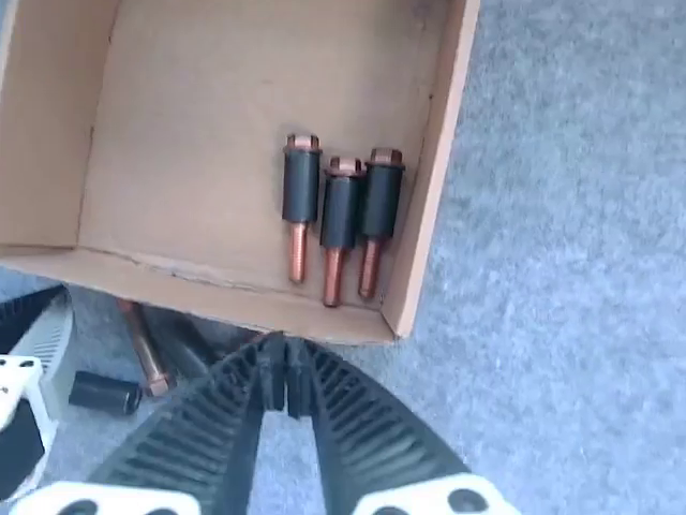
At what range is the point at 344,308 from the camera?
246mm

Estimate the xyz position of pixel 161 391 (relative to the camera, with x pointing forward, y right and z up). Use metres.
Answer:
(0.251, -0.089, -0.072)

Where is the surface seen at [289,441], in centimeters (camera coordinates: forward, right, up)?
(25.9, -2.3, -10.1)

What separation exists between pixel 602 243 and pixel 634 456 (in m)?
0.11

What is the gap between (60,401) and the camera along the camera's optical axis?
201 mm

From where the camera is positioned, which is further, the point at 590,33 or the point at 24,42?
the point at 590,33

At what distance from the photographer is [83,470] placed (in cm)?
27.3

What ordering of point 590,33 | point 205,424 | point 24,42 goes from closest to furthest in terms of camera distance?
point 205,424
point 24,42
point 590,33

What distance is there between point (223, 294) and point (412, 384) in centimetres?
10.7

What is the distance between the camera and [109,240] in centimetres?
26.2

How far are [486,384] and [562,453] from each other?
0.165 ft

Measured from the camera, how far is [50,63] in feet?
0.69

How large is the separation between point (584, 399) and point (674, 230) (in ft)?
0.31

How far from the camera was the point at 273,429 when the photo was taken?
0.850 feet

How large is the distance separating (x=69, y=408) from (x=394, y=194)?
216 mm

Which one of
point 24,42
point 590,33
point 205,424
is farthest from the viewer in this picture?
point 590,33

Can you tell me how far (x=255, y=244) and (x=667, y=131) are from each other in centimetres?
21.3

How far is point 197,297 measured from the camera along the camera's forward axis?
219 mm

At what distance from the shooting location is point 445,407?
250 mm

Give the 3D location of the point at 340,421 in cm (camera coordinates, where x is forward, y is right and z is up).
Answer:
(9.5, 0.1, -3.3)

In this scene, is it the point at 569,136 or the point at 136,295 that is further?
the point at 569,136

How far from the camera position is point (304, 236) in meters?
0.25

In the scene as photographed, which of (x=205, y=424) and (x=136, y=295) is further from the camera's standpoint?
(x=136, y=295)
